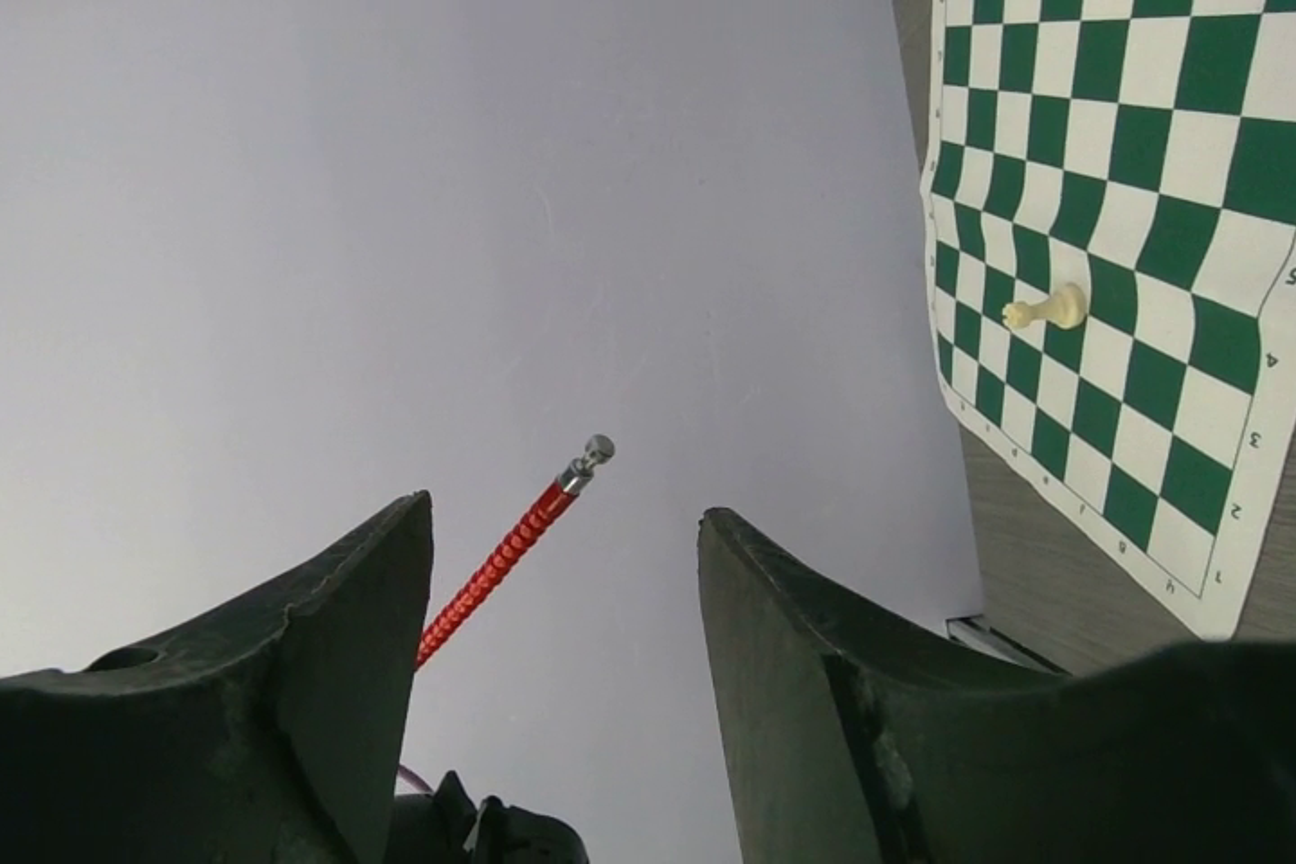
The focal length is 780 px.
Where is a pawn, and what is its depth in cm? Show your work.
Location: (1064, 306)
Endpoints: (1008, 327), (1086, 300)
Size in the image = √((1086 - 1008)² + (327 - 300)²) = 83 px
Actual size ≈ 4.3 cm
Depth = focal length · actual size / size in the image = 780 · 4.3 / 83 = 40.4 cm
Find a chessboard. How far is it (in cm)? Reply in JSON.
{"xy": [1127, 161], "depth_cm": 37.7}
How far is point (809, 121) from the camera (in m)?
0.68
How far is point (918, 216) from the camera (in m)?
0.68
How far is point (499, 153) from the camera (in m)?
0.69
